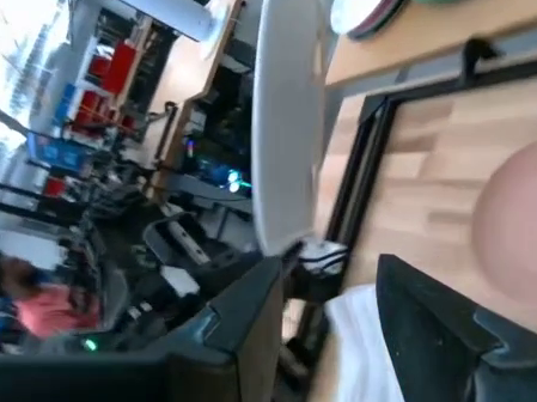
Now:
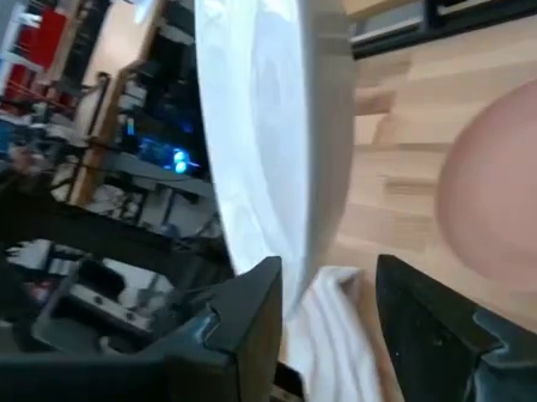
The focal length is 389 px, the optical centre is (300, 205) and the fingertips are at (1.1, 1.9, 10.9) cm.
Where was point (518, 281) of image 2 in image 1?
[536, 301]
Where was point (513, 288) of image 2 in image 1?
[534, 307]
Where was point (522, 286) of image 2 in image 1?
out of view
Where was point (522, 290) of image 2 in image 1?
out of view
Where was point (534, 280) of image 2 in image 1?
out of view
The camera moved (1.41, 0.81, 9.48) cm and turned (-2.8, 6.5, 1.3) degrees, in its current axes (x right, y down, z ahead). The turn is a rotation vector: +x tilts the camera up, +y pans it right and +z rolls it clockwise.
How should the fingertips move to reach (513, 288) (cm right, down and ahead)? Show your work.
Same point in image 1: (534, 307)
Lens distortion: small
Corrected for the turn = (534, 307) rotated by (2.8, -6.5, -1.3) degrees = (477, 277)
Disparity in x = 477 − 513 = -36 px
Pixels from centre = 477 − 300 = 177 px
Depth = (focal length × move right − pixels from centre × move ahead) / disparity = (389 × 1.41 − 177 × 9.48) / (-36) = (548.49 − 1677.96) / (-36) = -1129.47 / (-36) = 31.4 cm
Right of the camera ≈ 17.4 cm
Down from the camera ≈ 6.8 cm
From the fingertips = (right, down, depth) − fingertips = (17.4, 6.8, 31.4) − (1.1, 1.9, 10.9) = (16.3, 4.9, 20.5) cm
If I closed now, would that point be between the fingertips? no
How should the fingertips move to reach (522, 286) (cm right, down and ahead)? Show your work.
Same point in image 1: out of view, so can't triangulate
Estimated depth ≈ 30.5 cm
Right of the camera ≈ 17.6 cm
Down from the camera ≈ 6.4 cm
From the fingertips = (right, down, depth) − fingertips = (17.6, 6.4, 30.5) − (1.1, 1.9, 10.9) = (16.5, 4.5, 19.6) cm
If I closed now, would that point be between the fingertips? no
